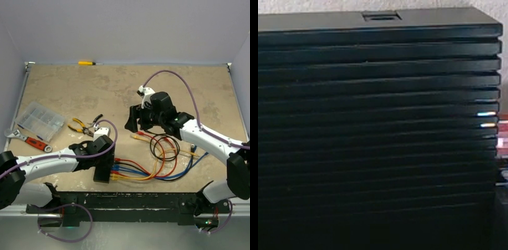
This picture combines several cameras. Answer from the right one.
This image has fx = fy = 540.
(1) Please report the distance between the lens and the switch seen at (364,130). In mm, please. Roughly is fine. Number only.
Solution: 129
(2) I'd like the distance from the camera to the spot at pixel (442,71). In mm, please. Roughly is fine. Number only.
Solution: 125
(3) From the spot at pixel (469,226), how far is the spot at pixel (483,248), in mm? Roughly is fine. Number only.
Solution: 8
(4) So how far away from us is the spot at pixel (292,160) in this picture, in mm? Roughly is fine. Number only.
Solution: 130
